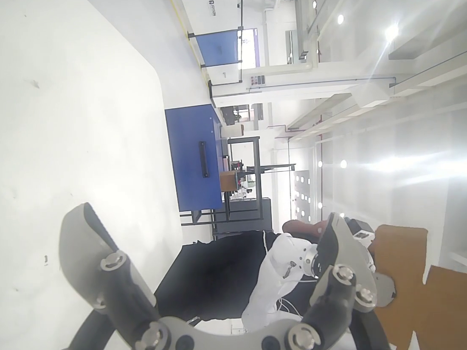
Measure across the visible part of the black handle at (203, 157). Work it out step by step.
Actual size ≈ 13.8 cm
Endpoints: (202, 140), (205, 177)
Apparent size = √((205 − 202)² + (177 − 140)²) = 37 px
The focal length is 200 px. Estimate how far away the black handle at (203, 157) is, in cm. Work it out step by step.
Depth = focal length × actual size ÷ apparent size = 200 × 13.8 ÷ 37 = 74.6 cm
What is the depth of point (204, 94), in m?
5.472
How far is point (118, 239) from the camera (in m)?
0.368
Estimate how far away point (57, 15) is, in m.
0.250
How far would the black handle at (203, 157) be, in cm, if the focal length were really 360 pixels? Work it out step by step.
Depth = focal length × actual size ÷ apparent size = 360 × 13.8 ÷ 37 = 134.3 cm
